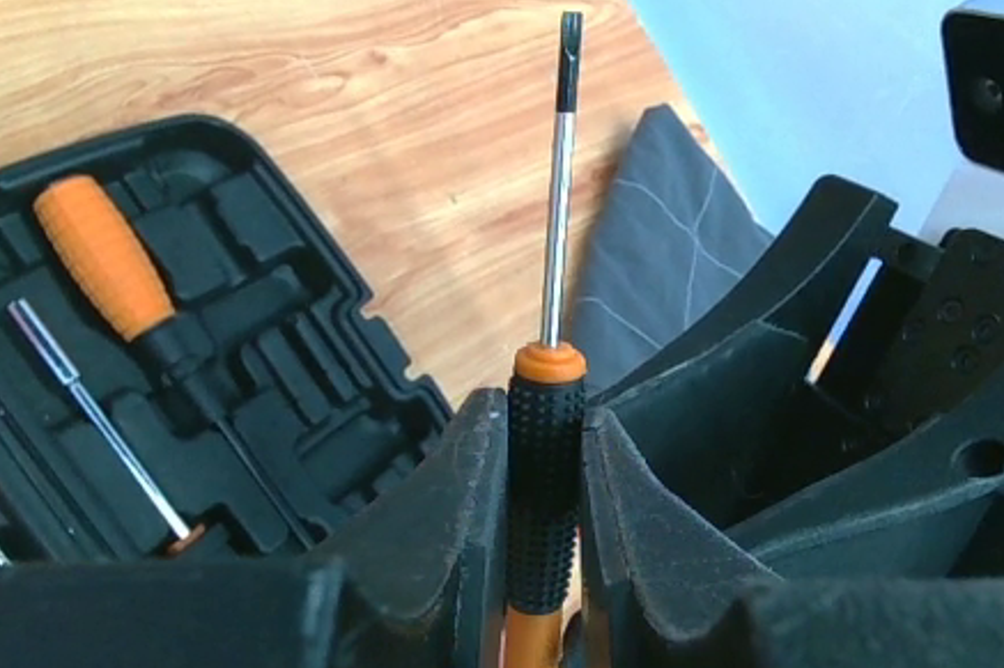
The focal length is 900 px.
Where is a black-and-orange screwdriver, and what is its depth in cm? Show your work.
Pixel: (547, 384)
Edge pixels: (510, 429), (579, 431)
Span in the image = √((579 - 510)² + (431 - 429)²) = 69 px
Actual span ≈ 1.1 cm
Distance = focal length · actual span / span in the image = 900 · 1.1 / 69 = 14.3 cm
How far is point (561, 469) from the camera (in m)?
0.143
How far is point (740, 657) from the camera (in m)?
0.038
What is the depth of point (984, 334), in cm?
18.8
